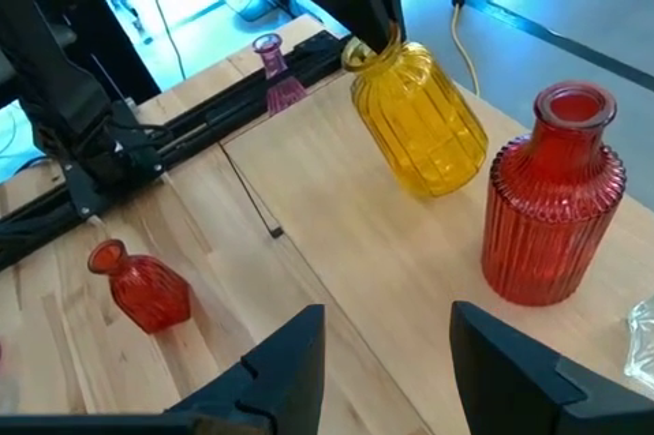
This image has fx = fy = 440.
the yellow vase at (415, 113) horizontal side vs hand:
right
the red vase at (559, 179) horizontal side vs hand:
right
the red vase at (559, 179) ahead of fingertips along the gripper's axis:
9 centimetres
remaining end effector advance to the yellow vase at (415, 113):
18 centimetres
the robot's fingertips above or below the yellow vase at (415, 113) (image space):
below
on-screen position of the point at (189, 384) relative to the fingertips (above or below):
below
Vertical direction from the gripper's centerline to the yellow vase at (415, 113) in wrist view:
up
